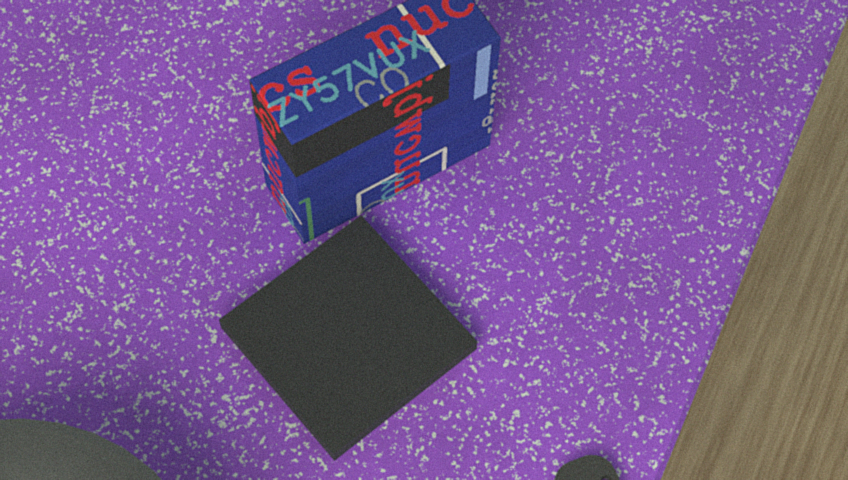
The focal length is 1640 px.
Question: Distance between the spot at pixel (x=65, y=23) and the tile located at (x=348, y=336) please
[meters] Reply in plain English.
Answer: Around 0.175 m.

Question: Distance between the box located at (x=376, y=110) and the spot at pixel (x=291, y=112) please
[meters] Reply in plain English.
Answer: Around 0.029 m.

Question: Distance between the spot at pixel (x=814, y=22) and the spot at pixel (x=408, y=149) please
[meters] Reply in plain English.
Answer: Around 0.178 m.

Question: Distance between the spot at pixel (x=48, y=138) and the spot at pixel (x=89, y=435) please
[meters] Reply in plain English.
Answer: Around 0.142 m.

Question: From where this photo was taken, how far away is the tile located at (x=348, y=336) in meters? Reply in plain English.
Answer: It's 0.575 m away.

Question: Which is the more distant of the box located at (x=376, y=110) and the spot at pixel (x=65, y=23)? Reply in plain English.
Answer: The spot at pixel (x=65, y=23), by depth.

Question: Work out which of the spot at pixel (x=814, y=22) and the spot at pixel (x=291, y=112) is closer to the camera. Reply in plain English.
Answer: The spot at pixel (x=291, y=112) is in front.

